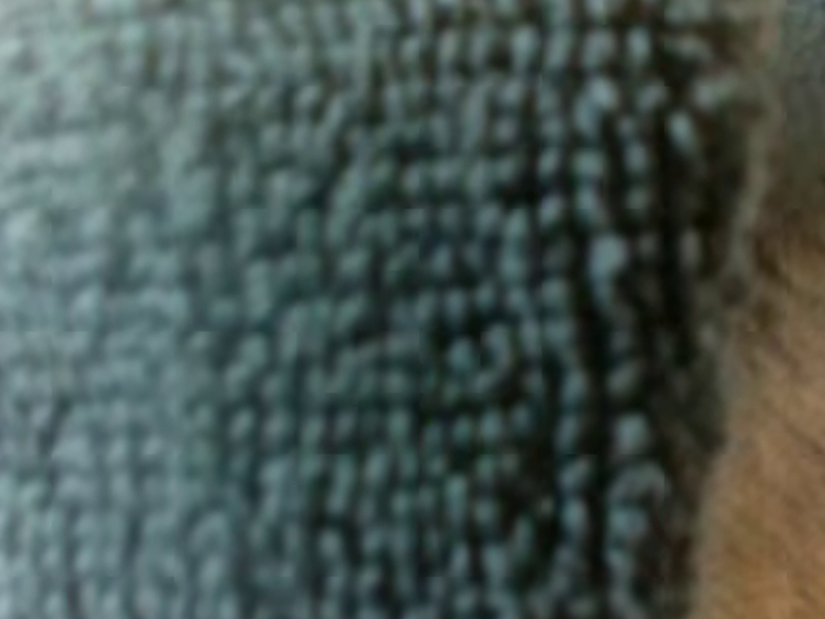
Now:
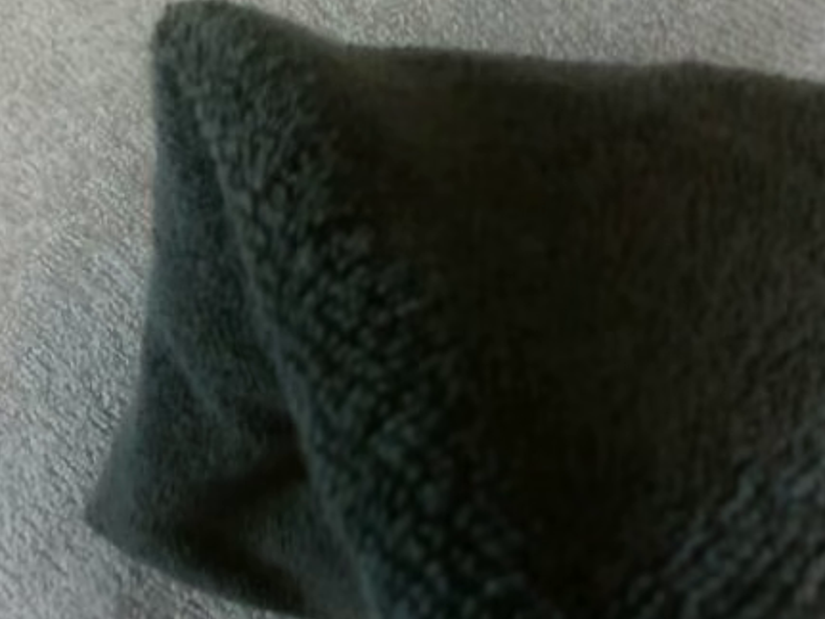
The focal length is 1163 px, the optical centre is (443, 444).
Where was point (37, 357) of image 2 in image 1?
out of view
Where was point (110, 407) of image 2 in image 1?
out of view
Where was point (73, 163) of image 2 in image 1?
out of view
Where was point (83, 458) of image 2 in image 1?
out of view
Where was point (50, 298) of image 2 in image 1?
out of view
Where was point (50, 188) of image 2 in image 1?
out of view
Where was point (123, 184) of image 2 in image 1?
out of view
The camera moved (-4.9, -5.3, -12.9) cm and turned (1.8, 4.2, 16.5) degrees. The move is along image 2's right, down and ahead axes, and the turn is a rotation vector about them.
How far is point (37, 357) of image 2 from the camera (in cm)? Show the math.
Same point in image 1: out of view, so can't triangulate
Depth ≈ 29.6 cm
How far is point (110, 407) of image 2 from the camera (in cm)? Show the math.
Same point in image 1: out of view, so can't triangulate
Depth ≈ 29.4 cm
